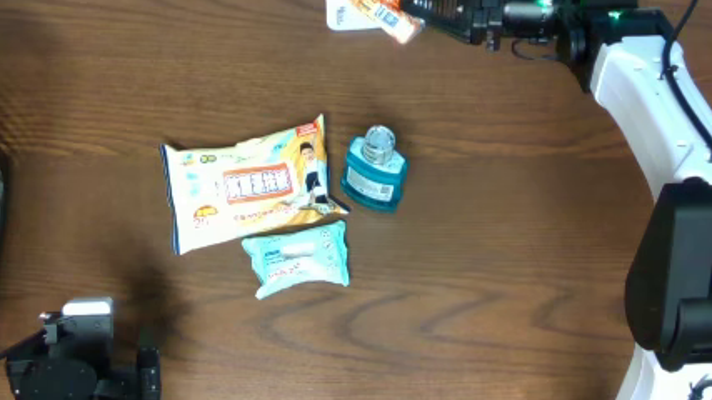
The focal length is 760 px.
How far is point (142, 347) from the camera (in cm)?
73.7
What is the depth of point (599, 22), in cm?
64.8
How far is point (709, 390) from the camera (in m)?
0.57
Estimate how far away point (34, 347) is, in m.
0.73
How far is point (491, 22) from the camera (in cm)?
70.5
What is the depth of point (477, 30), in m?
0.72
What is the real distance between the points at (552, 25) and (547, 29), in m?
0.006
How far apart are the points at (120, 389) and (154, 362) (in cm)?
4.1
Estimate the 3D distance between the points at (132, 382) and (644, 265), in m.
0.46
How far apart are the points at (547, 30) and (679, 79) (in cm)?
16.4
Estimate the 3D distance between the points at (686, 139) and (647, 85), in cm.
6.5
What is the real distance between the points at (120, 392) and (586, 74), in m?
0.51
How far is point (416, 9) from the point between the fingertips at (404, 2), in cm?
1.6
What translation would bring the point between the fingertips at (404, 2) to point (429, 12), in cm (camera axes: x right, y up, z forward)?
2.3, -1.4, -1.4
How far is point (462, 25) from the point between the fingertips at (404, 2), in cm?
7.0
